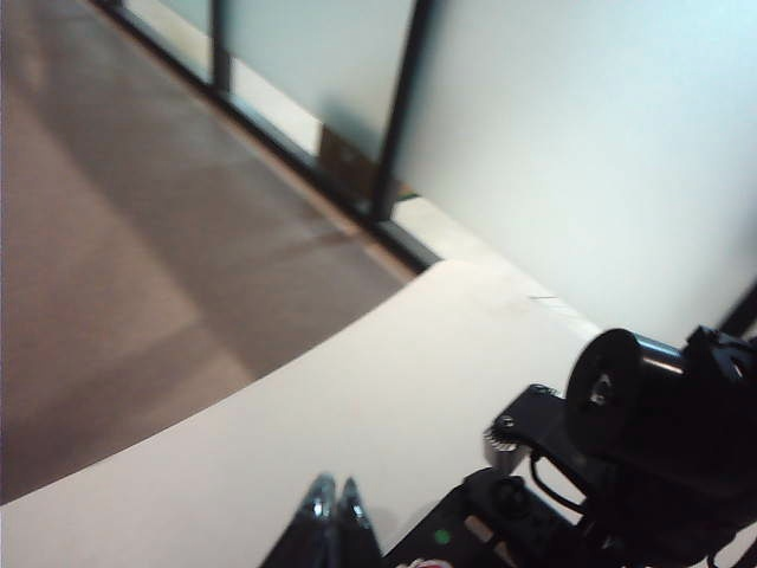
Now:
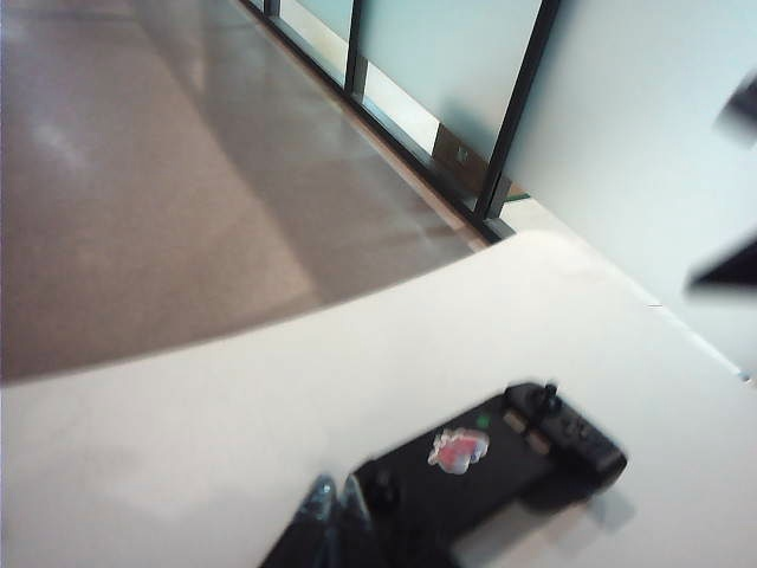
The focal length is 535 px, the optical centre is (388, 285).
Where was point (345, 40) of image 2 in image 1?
[206, 34]
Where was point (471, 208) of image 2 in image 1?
[363, 212]
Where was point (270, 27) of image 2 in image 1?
[115, 19]
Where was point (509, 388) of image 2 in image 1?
[466, 479]
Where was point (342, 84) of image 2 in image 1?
[207, 82]
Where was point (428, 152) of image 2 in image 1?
[310, 153]
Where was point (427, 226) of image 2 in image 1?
[319, 234]
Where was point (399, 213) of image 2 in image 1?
[286, 222]
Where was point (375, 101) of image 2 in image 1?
[246, 99]
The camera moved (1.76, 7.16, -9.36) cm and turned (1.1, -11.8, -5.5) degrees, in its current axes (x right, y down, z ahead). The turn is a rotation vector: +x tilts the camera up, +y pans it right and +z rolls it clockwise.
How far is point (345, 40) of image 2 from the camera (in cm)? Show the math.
Same point in image 1: (206, 34)
Lens distortion: small
With the camera's turn undone = (206, 34) rotated by (-1.1, 11.8, 5.5) degrees = (346, 46)
Disparity in y = 46 − 40 = 6 px, too small to triangulate
Estimated depth ≈ 277.1 cm
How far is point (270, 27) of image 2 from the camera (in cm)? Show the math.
Same point in image 1: (115, 19)
Lens distortion: small
With the camera's turn undone = (115, 19) rotated by (-1.1, 11.8, 5.5) degrees = (267, 32)
Disparity in y = 32 − 27 = 5 px, too small to triangulate
Estimated depth ≈ 346.1 cm
